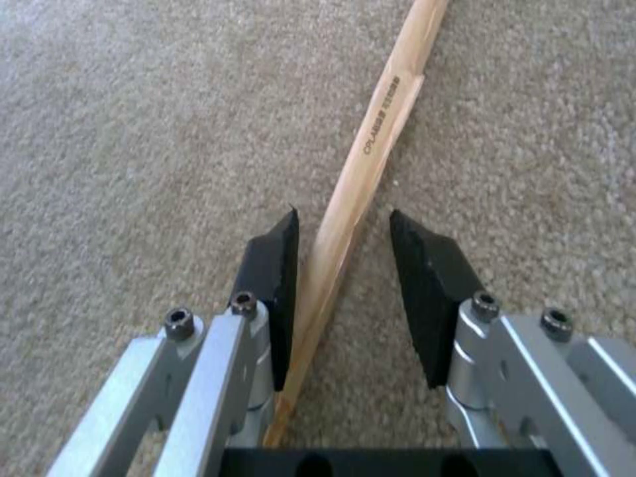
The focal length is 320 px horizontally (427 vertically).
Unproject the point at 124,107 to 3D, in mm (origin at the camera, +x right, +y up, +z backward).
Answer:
(-116, 57, -192)

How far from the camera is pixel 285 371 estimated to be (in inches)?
3.66

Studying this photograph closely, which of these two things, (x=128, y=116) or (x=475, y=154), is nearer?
(x=475, y=154)

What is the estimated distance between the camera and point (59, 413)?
13.1 cm

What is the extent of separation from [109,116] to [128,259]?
0.082 meters

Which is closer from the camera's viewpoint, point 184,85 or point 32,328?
point 32,328

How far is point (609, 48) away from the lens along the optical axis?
0.144 metres

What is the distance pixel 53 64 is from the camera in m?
0.223

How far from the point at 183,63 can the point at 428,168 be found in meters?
0.152

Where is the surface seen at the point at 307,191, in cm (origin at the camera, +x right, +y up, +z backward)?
(-0.6, 1.5, -14.8)

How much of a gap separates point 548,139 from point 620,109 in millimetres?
30

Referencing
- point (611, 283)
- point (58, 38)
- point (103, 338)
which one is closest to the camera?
point (611, 283)

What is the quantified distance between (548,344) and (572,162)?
9.1 centimetres

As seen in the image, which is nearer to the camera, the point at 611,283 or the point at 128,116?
the point at 611,283

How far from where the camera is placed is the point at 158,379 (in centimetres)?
7.0

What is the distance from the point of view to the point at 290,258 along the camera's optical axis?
0.354 ft

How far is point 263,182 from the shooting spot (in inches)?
6.04

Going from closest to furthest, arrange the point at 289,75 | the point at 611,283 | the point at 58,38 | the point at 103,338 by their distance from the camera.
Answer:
the point at 611,283
the point at 103,338
the point at 289,75
the point at 58,38

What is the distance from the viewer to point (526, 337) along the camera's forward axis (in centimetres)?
6.6

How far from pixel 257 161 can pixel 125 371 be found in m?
0.104

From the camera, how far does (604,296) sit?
0.358ft

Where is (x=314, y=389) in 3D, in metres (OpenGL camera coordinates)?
(-0.002, -0.042, -0.117)

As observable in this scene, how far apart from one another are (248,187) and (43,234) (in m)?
0.111
